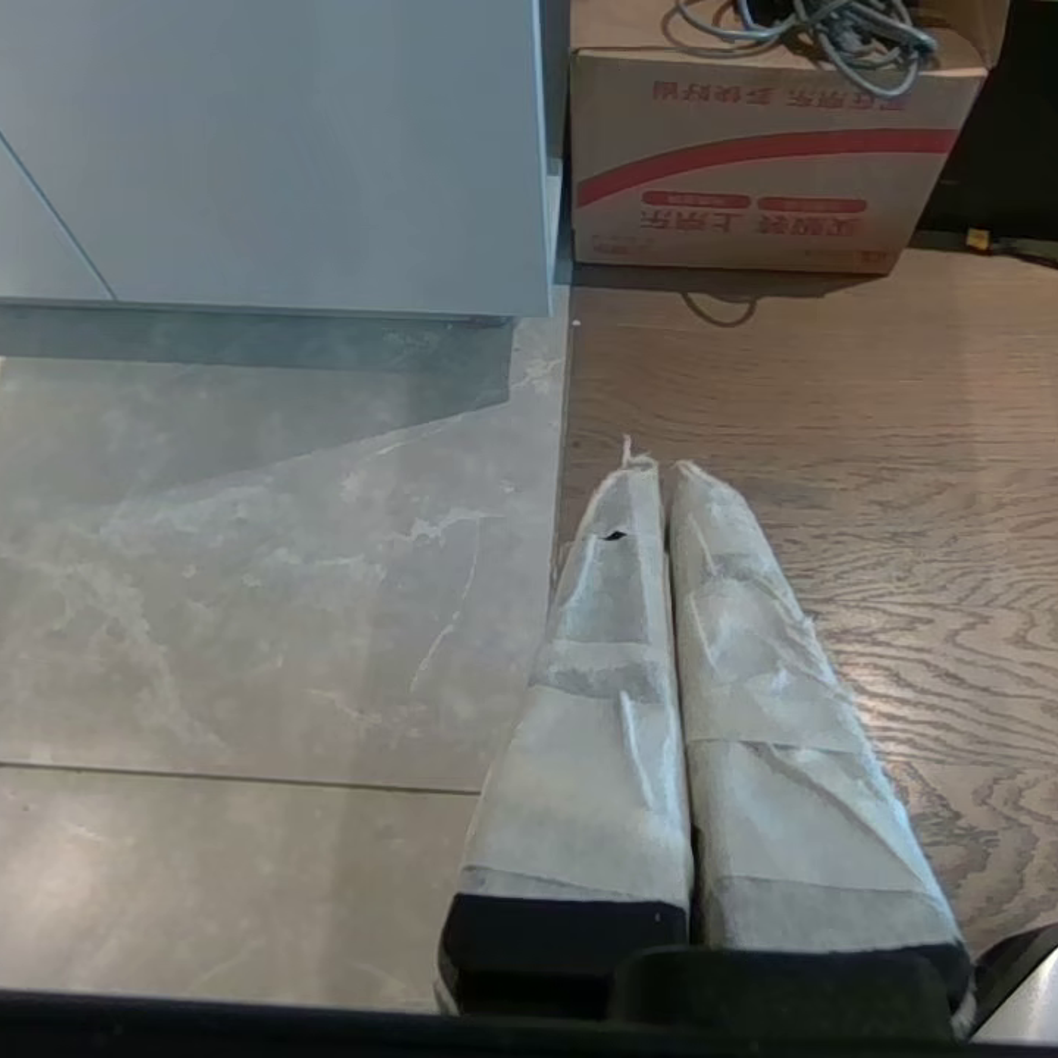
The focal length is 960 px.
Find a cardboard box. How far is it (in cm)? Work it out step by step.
Position in the image: (750, 166)
Opposite edges: (572, 137), (955, 137)
Apparent span = 955 - 572 = 383 px
Real span ≈ 30.5 cm
Distance = focal length · real span / apparent span = 960 · 30.5 / 383 = 76.4 cm
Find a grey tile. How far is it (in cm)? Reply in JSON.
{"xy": [188, 570], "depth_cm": 78.8}
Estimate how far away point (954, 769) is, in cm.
71.9
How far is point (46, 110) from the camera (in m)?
0.590
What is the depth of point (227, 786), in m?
0.715
